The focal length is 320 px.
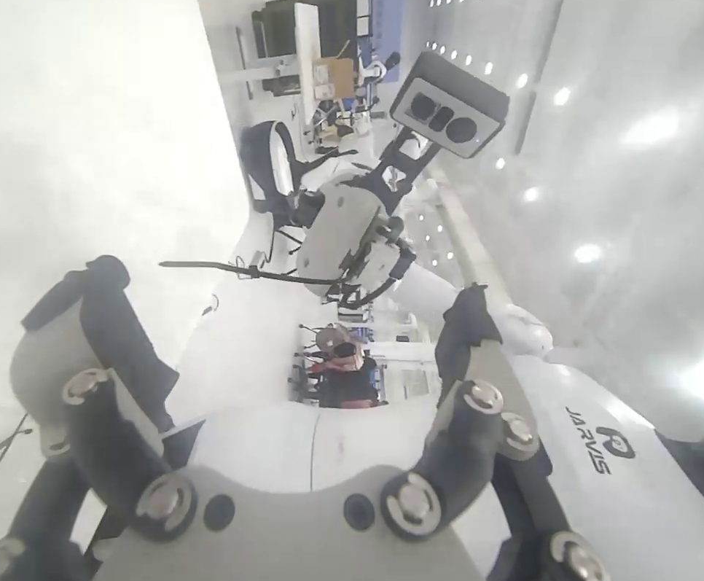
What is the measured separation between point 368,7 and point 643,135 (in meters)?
3.981

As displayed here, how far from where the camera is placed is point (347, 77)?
7.066 feet

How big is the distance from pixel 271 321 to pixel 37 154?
296.5 cm

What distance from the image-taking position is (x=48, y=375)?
60 mm

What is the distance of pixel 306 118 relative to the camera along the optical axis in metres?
1.986

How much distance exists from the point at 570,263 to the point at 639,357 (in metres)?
1.402

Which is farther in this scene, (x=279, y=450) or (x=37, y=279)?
(x=279, y=450)

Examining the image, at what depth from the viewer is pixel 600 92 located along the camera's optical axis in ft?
14.917

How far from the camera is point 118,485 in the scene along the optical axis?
0.058 meters

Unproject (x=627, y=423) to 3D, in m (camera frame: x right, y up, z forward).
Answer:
(0.299, -0.147, 0.431)

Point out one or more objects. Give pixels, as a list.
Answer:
- zip tie (200,266)

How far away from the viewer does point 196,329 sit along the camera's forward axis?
1738 mm

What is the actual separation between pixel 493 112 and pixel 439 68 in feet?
0.139

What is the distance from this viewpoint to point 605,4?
439.4 cm

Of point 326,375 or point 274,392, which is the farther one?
point 326,375

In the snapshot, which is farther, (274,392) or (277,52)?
(274,392)

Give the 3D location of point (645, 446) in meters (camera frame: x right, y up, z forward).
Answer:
(0.302, -0.164, 0.412)

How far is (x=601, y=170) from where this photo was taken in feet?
15.232
